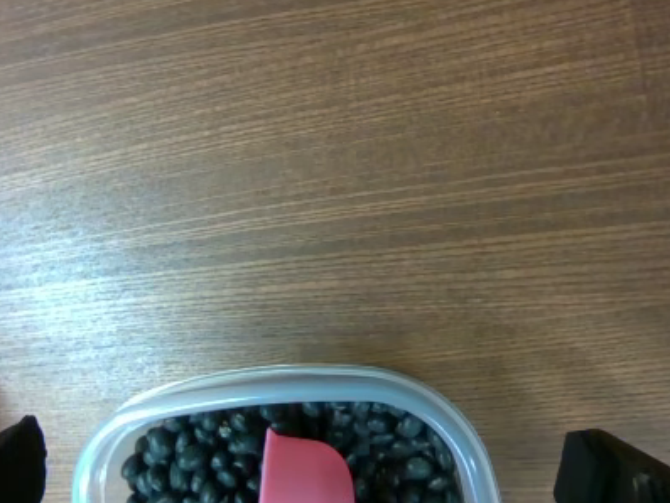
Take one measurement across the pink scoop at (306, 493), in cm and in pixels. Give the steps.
Physical size ~ 3.4 cm
Edge pixels: (260, 493), (353, 493)
Size in the image = 353 - 260 = 93 px
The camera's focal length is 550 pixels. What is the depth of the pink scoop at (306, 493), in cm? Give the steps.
Depth = focal length * physical size / size in the image = 550 * 3.4 / 93 = 20.1 cm
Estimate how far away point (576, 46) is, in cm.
24.1
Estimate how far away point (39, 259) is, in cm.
30.8
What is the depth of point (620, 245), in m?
0.234
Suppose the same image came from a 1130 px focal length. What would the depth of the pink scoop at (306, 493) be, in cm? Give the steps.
Depth = focal length * physical size / size in the image = 1130 * 3.4 / 93 = 41.3 cm
